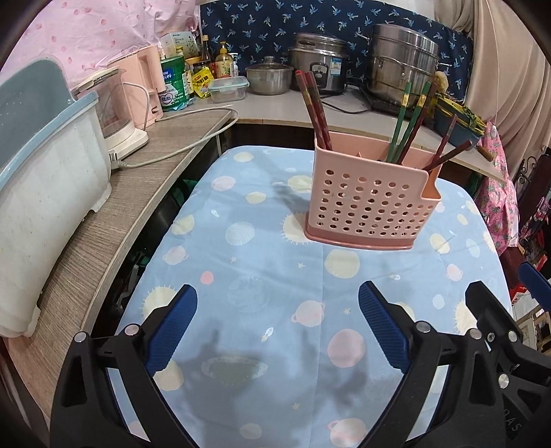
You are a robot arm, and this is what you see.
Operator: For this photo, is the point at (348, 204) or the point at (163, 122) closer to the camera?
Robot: the point at (348, 204)
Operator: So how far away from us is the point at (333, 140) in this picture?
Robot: about 25.4 centimeters
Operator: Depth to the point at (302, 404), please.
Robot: about 16.7 centimeters
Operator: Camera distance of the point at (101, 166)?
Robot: about 24.1 centimeters
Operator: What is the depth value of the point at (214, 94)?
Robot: about 62.3 centimeters
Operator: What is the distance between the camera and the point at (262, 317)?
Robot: about 23.8 centimeters
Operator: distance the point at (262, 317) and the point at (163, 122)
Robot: about 57.5 centimeters
